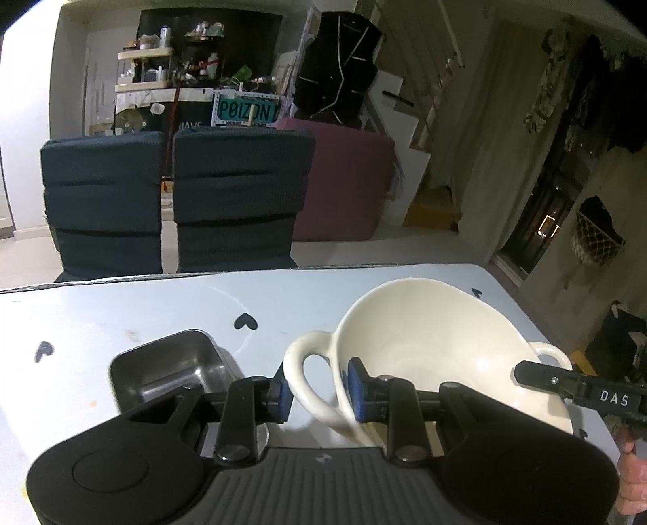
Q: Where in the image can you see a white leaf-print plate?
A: White leaf-print plate not found
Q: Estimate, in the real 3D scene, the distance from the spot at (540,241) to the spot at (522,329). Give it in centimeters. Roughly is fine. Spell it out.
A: Two hundred six centimetres
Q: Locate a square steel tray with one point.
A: (166,368)
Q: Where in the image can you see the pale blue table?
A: (121,307)
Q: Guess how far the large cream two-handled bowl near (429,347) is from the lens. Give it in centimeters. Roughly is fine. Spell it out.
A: Twenty-one centimetres
